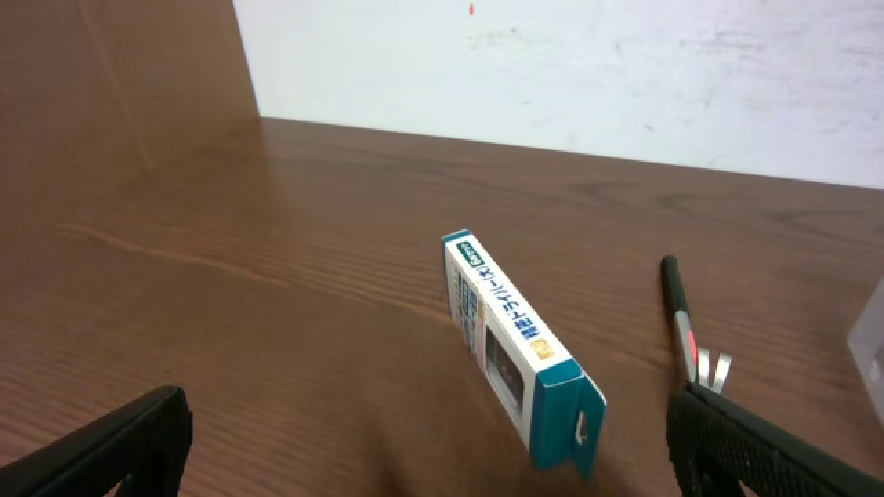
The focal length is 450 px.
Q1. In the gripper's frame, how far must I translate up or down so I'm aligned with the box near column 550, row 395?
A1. Move the gripper 0.080 m down.

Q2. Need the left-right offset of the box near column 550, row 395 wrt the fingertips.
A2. 0.050 m right or so.

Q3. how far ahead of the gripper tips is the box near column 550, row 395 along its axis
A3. Roughly 0.086 m ahead of the tips.

